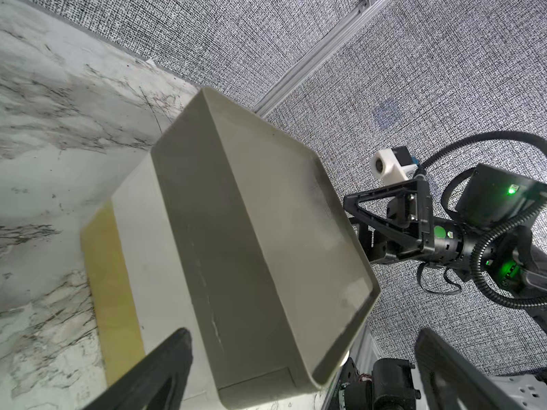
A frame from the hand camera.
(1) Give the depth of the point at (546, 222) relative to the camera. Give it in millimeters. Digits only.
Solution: 485
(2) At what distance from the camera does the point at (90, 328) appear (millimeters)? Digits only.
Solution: 232
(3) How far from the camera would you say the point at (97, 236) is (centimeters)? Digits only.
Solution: 22.7
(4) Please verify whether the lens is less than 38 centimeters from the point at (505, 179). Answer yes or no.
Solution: Yes
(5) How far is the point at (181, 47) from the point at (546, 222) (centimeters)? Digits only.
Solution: 93.9
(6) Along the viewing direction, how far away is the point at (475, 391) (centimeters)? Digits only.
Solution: 5.7
